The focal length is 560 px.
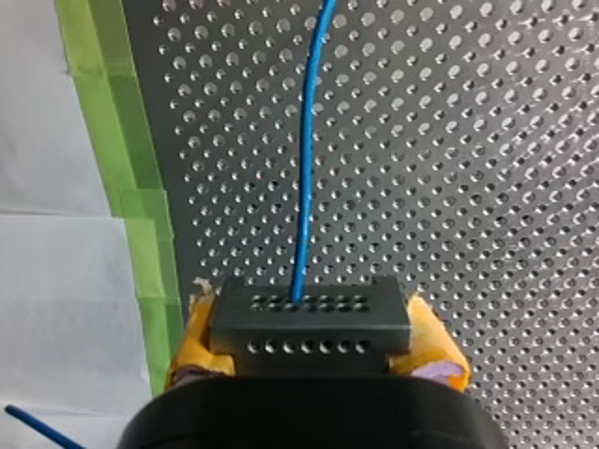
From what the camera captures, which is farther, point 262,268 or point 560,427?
point 560,427

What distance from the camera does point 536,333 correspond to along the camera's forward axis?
1.639 feet

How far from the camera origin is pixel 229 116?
438 millimetres

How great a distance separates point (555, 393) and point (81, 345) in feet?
1.52

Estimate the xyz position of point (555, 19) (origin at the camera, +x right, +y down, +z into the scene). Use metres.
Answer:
(0.174, -0.139, 0.389)

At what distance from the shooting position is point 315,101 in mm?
428

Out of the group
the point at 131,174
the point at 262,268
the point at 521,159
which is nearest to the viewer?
the point at 521,159

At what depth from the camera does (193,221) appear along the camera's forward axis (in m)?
0.48

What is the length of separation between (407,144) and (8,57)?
312 mm

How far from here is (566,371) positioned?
51.5cm

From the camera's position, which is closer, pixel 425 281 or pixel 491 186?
pixel 491 186

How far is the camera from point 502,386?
0.53 m

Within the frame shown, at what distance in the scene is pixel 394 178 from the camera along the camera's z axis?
453 millimetres

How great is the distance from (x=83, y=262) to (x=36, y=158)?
102 millimetres

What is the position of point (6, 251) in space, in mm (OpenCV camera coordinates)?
(-268, 25, 518)

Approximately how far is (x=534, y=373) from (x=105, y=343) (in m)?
0.41

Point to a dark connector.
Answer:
[309, 317]

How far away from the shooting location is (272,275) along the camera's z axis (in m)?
0.50
